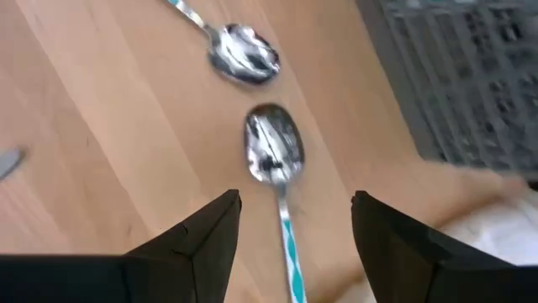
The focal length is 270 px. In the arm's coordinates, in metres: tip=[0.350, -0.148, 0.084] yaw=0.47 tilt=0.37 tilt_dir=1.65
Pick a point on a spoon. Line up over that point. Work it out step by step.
Spoon: at (273, 143)
Where the gripper would land: (267, 176)
Gap right in the image ≈ 0.005 m
Gap up in the image ≈ 0.025 m
Image right, in the arm's axes = (cos(yaw), sin(yaw)) = (cos(0.47), sin(0.47)) = (0.892, 0.453)
Image up, in the arm's axes = (-sin(yaw), cos(yaw)) = (-0.453, 0.892)
Move = gap right × image right + gap up × image up = 0.005 × (0.892, 0.453) + 0.025 × (-0.453, 0.892) = (-0.007, 0.025) m
Goal = tip + move = (0.350, -0.148) + (-0.007, 0.025) = (0.343, -0.123) m
Length of the move = √((-0.007)² + 0.025²) = 0.026 m
Lined up to begin with (within 0.02 m)? 0.026 ≥ 0.02, so no
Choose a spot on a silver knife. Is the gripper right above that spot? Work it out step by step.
Silver knife: at (12, 156)
Where the gripper would land: (267, 176)
Gap right in the image ≈ -0.164 m
Gap up in the image ≈ 0.016 m
Image right, in the arm's axes = (cos(yaw), sin(yaw)) = (cos(0.47), sin(0.47)) = (0.892, 0.453)
Image up, in the arm's axes = (-sin(yaw), cos(yaw)) = (-0.453, 0.892)
Move = gap right × image right + gap up × image up = -0.164 × (0.892, 0.453) + 0.016 × (-0.453, 0.892) = (-0.154, -0.060) m
Goal = tip + move = (0.350, -0.148) + (-0.154, -0.060) = (0.196, -0.208) m
Length of the move = √((-0.154)² + (-0.060)²) = 0.165 m
Lined up (within 0.02 m)? 0.165 ≥ 0.02, so no
